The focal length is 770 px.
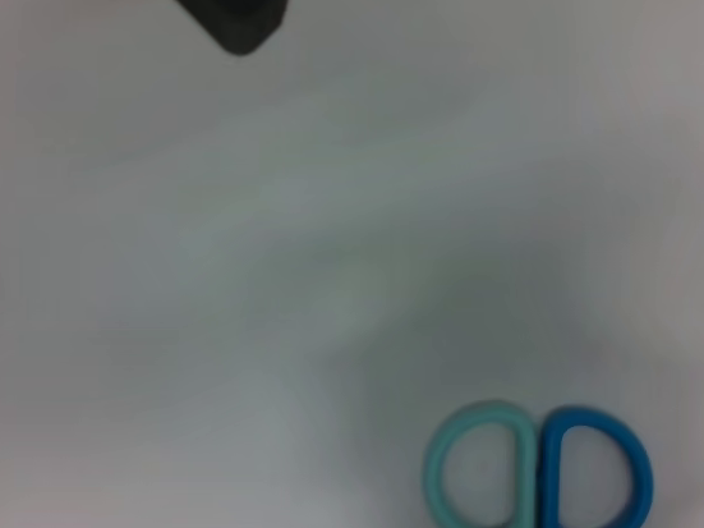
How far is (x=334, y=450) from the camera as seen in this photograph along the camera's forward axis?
192mm

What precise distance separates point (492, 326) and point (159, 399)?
8.5cm

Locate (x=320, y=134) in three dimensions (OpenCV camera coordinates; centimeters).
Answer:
(-0.8, -3.2, 19.5)

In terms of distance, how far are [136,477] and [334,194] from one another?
87 millimetres

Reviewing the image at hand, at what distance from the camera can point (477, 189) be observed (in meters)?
0.191

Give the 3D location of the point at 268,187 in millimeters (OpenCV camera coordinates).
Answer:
(-21, -19, 195)

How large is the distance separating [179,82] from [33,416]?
93 mm

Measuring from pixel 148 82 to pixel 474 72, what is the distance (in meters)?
0.082

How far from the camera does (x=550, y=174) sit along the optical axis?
0.625 ft

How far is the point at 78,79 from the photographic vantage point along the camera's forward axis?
7.84 inches

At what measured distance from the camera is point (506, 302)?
0.190m

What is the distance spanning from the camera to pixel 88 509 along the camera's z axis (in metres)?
0.195

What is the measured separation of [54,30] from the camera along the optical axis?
0.200 meters

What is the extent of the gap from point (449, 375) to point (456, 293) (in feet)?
0.066

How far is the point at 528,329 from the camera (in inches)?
7.45

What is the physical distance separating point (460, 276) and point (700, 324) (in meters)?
0.058

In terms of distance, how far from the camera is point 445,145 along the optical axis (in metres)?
0.192

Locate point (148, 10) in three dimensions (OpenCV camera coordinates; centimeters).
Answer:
(-5.2, -6.4, 19.9)
